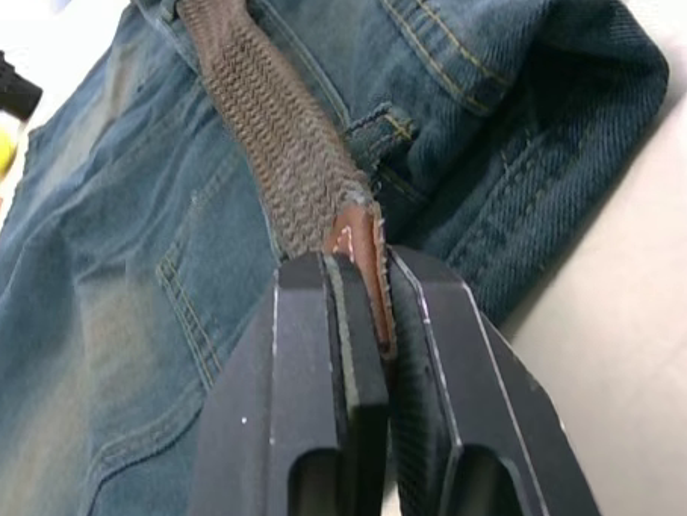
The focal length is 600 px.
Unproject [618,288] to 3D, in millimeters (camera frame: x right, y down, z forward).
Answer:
(51, 6, 112)

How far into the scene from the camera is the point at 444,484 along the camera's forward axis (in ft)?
0.200

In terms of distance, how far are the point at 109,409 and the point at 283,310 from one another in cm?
19.0

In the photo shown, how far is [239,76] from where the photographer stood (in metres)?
0.172

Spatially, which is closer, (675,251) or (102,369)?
(675,251)

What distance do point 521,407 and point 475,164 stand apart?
0.090 metres

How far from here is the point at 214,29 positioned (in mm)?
194

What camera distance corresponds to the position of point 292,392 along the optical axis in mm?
61

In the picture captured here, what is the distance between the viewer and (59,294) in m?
0.319

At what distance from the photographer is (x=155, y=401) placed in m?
0.211

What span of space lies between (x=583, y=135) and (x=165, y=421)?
0.516 ft

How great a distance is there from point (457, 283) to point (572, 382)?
46 mm

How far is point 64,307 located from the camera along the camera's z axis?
0.313 meters

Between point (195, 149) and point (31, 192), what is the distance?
306 millimetres

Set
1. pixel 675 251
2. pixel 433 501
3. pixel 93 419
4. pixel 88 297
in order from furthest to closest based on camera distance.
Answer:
1. pixel 88 297
2. pixel 93 419
3. pixel 675 251
4. pixel 433 501

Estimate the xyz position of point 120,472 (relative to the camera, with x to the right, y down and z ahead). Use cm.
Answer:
(-7.9, 7.6, 20.4)

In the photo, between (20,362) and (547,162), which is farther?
(20,362)

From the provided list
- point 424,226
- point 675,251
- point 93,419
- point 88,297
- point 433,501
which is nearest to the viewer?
point 433,501

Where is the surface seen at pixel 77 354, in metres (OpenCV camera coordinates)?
(-0.128, 0.047, 0.279)

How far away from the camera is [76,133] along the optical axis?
479 millimetres

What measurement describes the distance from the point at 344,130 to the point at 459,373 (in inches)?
3.98

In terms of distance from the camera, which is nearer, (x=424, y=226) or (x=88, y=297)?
(x=424, y=226)

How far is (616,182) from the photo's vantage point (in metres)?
0.121
